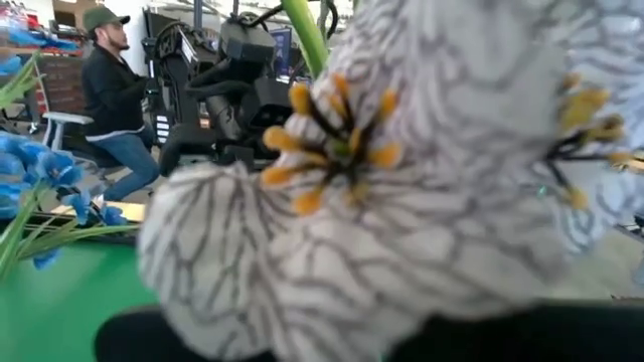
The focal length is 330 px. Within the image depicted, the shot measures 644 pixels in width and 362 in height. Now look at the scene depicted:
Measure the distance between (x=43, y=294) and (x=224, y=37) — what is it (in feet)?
1.522

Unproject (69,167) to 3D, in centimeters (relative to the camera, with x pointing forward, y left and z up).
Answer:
(20.9, 16.2, 0.7)

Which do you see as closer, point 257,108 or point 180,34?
point 257,108

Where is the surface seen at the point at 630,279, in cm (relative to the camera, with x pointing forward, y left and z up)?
(254.1, -245.2, -79.1)

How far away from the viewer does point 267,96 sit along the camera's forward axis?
12.93 inches

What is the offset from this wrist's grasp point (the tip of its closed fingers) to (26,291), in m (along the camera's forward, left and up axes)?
(0.368, 0.444, -0.148)

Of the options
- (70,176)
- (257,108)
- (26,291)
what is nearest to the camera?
(70,176)

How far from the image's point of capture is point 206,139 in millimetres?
301

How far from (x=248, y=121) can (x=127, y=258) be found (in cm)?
42.0

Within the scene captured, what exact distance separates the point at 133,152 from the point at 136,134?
0.405 feet

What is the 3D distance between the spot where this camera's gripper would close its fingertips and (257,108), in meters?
0.247

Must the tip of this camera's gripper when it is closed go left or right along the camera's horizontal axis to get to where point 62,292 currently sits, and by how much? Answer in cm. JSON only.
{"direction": "left", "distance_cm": 39.6}

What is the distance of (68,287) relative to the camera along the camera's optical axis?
19.55 inches

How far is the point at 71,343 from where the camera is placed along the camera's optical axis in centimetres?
40.5

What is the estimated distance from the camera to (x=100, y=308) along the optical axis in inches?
18.23

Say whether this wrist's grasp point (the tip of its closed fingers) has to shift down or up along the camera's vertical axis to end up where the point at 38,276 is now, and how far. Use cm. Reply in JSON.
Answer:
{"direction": "down", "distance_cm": 13.6}

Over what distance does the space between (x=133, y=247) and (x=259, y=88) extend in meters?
0.465

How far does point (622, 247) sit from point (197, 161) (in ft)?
13.492

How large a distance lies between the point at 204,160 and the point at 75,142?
7.885ft

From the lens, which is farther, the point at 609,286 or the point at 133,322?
the point at 609,286

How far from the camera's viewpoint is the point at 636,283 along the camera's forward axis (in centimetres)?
250.1

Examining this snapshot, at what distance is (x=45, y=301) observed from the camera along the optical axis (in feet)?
1.526

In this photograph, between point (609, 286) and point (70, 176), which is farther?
point (609, 286)

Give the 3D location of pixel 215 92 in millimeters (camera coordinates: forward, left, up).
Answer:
(378, 121, 101)

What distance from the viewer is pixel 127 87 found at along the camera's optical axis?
2.075 metres

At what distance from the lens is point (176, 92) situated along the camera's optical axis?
594 mm

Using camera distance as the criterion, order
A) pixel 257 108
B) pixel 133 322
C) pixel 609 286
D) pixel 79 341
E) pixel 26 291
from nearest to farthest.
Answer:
1. pixel 133 322
2. pixel 257 108
3. pixel 79 341
4. pixel 26 291
5. pixel 609 286
